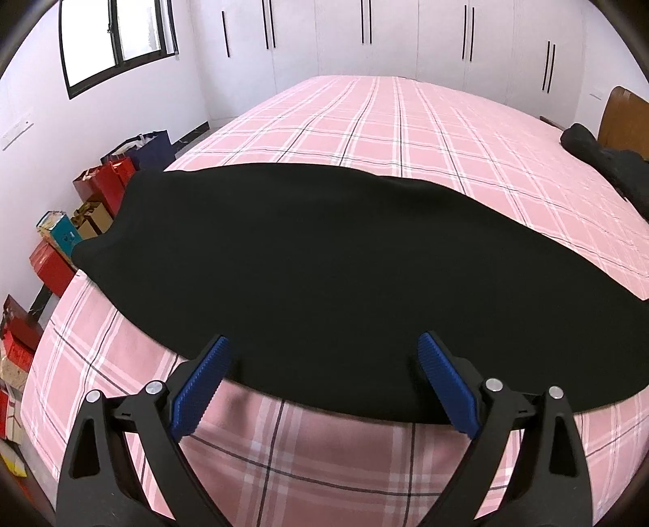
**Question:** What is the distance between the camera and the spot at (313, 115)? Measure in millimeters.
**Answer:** 474 millimetres

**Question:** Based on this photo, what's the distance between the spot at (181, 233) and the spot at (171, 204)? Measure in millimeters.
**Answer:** 57 millimetres

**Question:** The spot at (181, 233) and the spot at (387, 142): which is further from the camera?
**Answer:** the spot at (387, 142)

